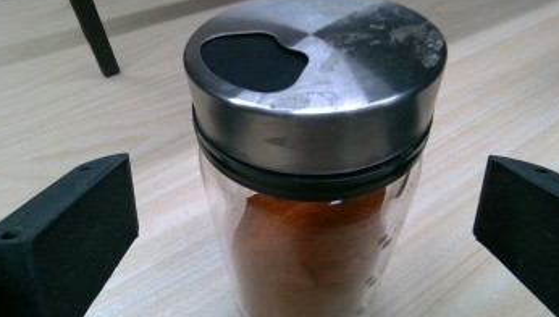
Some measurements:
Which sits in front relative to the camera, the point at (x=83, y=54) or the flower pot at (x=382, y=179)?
I can't tell, because I don't see any flower pot.
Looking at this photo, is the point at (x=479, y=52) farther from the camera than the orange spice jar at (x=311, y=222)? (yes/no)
yes
